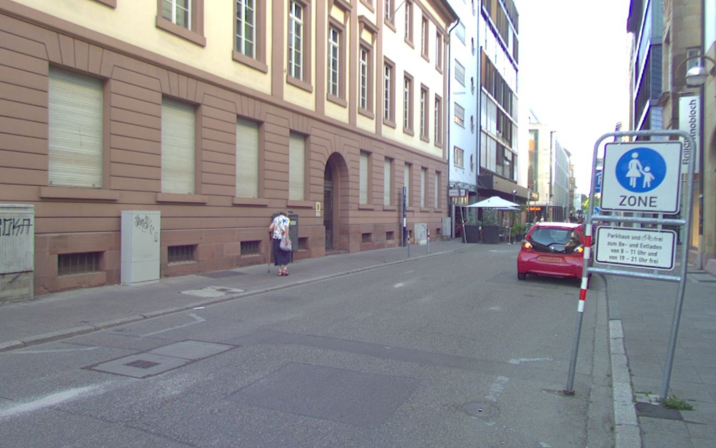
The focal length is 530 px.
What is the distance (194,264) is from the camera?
12.5 meters

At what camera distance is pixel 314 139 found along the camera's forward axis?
58.8ft

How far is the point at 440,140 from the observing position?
32638 mm

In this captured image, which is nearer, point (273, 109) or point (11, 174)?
point (11, 174)

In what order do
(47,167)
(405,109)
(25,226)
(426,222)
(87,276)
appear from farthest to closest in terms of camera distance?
1. (426,222)
2. (405,109)
3. (87,276)
4. (47,167)
5. (25,226)

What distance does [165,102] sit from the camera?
12.0 m

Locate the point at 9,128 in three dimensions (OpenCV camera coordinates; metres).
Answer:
(-5.71, -1.52, 8.41)

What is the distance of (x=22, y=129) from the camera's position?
339 inches

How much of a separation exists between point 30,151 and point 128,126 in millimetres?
2221

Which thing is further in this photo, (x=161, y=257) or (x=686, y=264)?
(x=161, y=257)

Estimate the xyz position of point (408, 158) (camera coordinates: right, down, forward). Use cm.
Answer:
(256, -321, 2690)

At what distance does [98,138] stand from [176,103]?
241 cm

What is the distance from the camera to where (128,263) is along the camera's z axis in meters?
10.4

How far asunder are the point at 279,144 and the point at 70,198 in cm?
738

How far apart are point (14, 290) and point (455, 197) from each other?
91.9ft

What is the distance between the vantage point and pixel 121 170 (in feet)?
34.4

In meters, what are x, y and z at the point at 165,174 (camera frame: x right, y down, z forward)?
(-4.41, -1.11, 11.96)

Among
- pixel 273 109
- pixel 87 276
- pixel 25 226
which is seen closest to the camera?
pixel 25 226

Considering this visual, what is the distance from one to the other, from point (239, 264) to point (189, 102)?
14.2 ft

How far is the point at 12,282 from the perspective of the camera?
26.8 ft

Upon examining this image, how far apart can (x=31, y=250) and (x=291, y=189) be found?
30.4 feet

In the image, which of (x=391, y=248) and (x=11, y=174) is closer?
(x=11, y=174)

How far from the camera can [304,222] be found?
17361 mm
